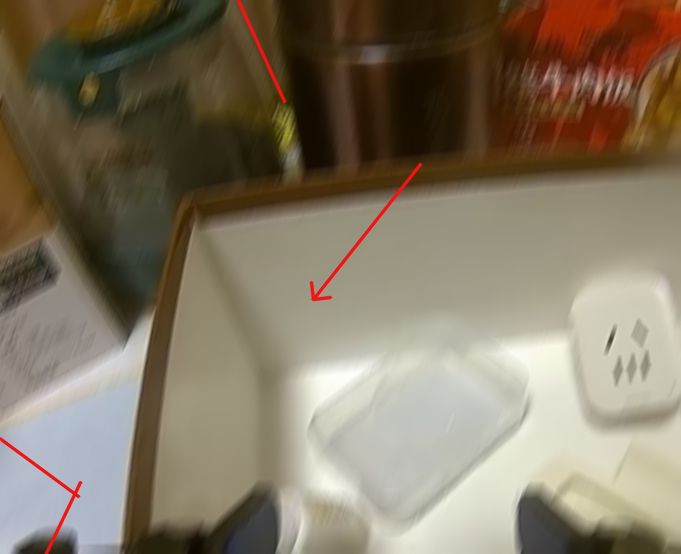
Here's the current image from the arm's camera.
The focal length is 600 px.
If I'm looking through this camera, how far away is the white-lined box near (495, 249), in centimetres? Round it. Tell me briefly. That's 24 centimeters.
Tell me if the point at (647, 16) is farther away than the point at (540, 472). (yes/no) yes
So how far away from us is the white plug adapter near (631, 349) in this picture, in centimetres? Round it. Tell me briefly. Depth: 23 centimeters.
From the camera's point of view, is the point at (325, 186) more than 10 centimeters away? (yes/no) yes
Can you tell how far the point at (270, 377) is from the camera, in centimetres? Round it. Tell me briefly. 29 centimeters, roughly.
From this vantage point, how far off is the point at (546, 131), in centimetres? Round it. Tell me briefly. Roughly 34 centimeters from the viewpoint.
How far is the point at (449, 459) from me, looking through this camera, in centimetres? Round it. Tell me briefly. The depth is 25 centimeters.
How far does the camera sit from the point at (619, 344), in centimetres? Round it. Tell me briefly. The point at (619, 344) sits about 23 centimeters away.
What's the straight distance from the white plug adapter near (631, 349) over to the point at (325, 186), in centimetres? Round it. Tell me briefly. I get 14 centimeters.
